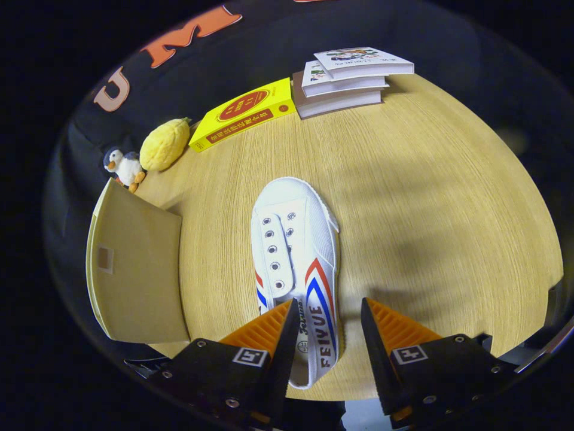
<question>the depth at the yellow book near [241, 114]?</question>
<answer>It's roughly 36 centimeters from the lens.</answer>
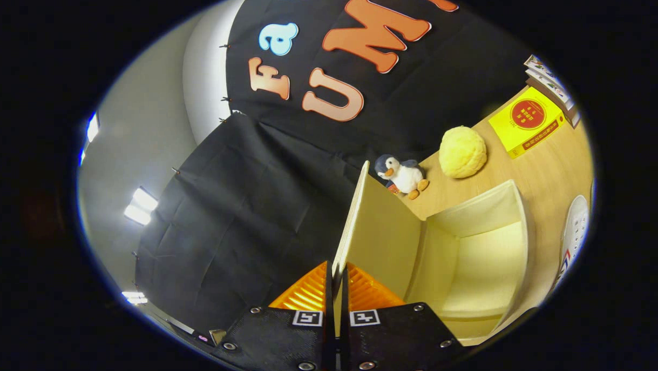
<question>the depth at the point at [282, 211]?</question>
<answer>It's roughly 95 centimeters from the lens.</answer>
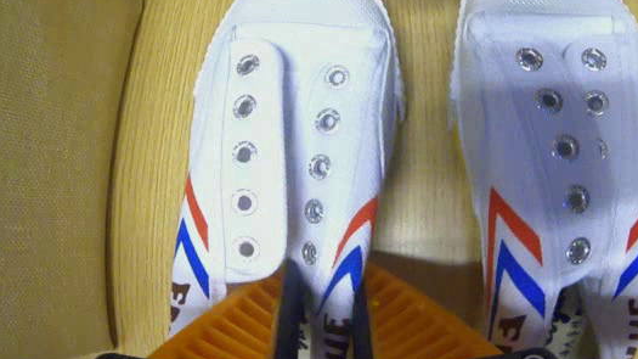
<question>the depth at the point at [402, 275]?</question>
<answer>It's roughly 16 centimeters from the lens.</answer>
